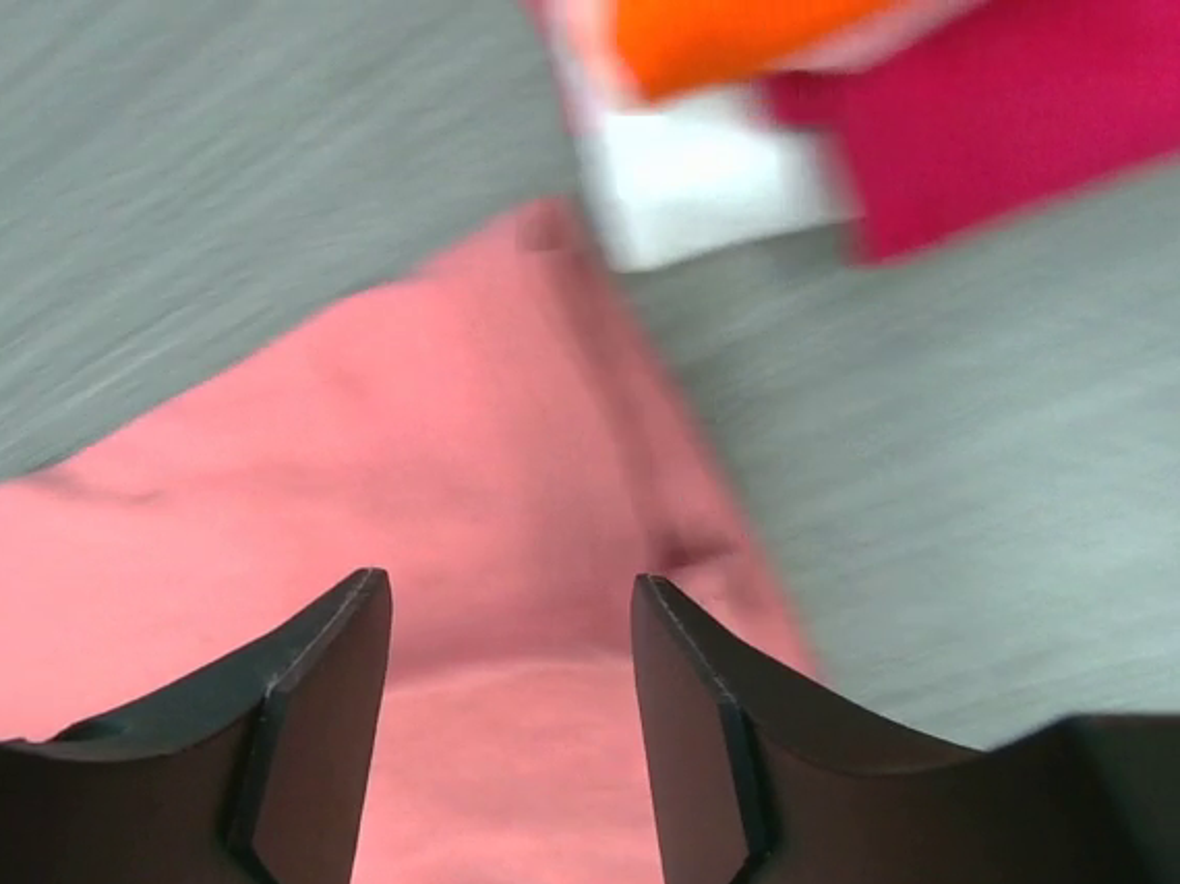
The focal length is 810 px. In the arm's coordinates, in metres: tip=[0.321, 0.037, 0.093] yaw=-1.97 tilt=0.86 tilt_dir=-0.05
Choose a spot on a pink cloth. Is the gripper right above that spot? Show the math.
Pink cloth: at (473, 429)
Spot straight below the gripper: (613, 542)
Offset right in the picture ≈ -0.041 m
Offset up in the picture ≈ 0.030 m
Picture right, in the arm's axes = (cos(yaw), sin(yaw)) = (cos(-1.97), sin(-1.97)) = (-0.389, -0.921)
Picture up, in the arm's axes = (-sin(yaw), cos(yaw)) = (0.921, -0.389)
Move = offset right * picture right + offset up * picture up = -0.041 * (-0.389, -0.921) + 0.030 * (0.921, -0.389) = (0.044, 0.026) m
Target = tip + move = (0.321, 0.037) + (0.044, 0.026) = (0.365, 0.063) m
Distance to move = sqrt(0.044^2 + 0.026^2) = 0.051 m
Lined up (within 0.02 m)? 0.051 >= 0.02, so no
